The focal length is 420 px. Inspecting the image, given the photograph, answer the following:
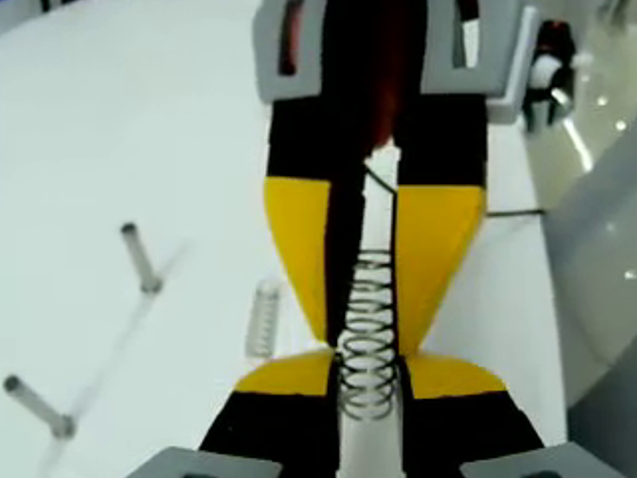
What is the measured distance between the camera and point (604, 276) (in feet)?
0.854

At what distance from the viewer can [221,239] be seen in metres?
0.317

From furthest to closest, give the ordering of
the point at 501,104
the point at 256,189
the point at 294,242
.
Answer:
the point at 256,189 → the point at 294,242 → the point at 501,104

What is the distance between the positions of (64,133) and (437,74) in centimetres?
47.3

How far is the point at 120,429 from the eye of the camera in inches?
8.04

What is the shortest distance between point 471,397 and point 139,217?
31.0 centimetres

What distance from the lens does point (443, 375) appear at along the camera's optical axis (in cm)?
9.5

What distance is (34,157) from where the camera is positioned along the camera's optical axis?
38.7 cm

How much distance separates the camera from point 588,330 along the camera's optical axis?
0.828 feet

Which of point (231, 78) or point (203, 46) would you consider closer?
point (231, 78)

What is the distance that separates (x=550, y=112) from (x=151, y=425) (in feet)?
3.644

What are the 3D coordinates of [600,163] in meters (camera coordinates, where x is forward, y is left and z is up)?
(0.287, -0.231, 0.053)

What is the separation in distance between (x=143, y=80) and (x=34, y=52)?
0.375 metres

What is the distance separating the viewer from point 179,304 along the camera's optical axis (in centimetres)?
27.2

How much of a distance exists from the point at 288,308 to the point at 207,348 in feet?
0.194

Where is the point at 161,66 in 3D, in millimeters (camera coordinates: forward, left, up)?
(562, 241, 247)

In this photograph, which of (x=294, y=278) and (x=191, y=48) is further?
(x=191, y=48)

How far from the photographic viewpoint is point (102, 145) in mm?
406

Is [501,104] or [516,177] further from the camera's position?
[516,177]

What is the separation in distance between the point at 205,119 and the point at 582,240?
39.8cm

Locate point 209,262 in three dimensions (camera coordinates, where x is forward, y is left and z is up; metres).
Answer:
(0.300, 0.079, -0.019)

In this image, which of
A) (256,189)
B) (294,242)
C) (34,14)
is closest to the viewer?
(294,242)

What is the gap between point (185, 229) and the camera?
1.062 feet
